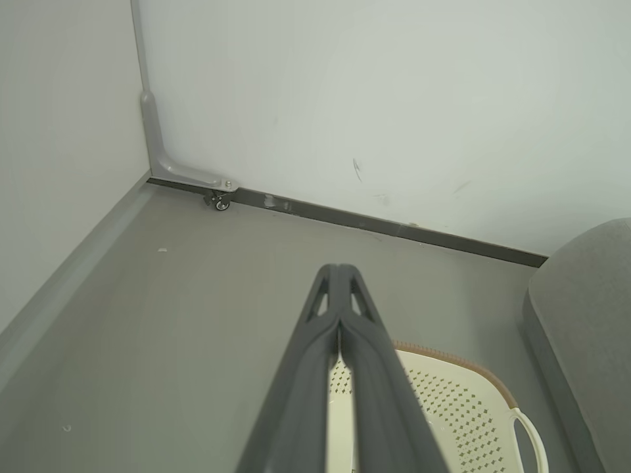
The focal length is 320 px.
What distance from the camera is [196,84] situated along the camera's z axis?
768 mm

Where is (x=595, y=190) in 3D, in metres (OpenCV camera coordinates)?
(0.731, -0.124, 0.761)

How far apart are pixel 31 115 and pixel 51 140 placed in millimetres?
51

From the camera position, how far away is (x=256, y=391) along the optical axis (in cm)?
56.5

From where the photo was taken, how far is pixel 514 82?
2.117 ft

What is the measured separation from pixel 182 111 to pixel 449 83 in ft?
2.058

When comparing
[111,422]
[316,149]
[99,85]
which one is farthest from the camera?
[316,149]

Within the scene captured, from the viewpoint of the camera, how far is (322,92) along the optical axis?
735mm

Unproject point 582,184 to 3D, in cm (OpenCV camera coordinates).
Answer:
(69.1, -13.6, 75.8)

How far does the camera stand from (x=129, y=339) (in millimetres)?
602

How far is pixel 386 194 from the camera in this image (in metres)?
0.879

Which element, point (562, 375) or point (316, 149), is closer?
point (562, 375)

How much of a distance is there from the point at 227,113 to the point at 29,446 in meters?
0.720

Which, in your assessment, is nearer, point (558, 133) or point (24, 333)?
point (24, 333)

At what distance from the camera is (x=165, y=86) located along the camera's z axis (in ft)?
2.564

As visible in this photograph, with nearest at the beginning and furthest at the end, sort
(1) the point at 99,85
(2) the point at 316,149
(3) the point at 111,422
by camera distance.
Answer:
(3) the point at 111,422 < (1) the point at 99,85 < (2) the point at 316,149

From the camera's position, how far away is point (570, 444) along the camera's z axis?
0.551 m

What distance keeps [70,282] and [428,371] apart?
0.691 m

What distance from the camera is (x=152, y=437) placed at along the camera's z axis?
1.603ft

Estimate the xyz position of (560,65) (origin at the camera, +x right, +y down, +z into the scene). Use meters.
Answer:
(0.501, -0.353, 0.606)

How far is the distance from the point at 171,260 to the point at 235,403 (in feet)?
1.206

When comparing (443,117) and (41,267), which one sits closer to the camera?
(41,267)

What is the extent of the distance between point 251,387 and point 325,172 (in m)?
0.549
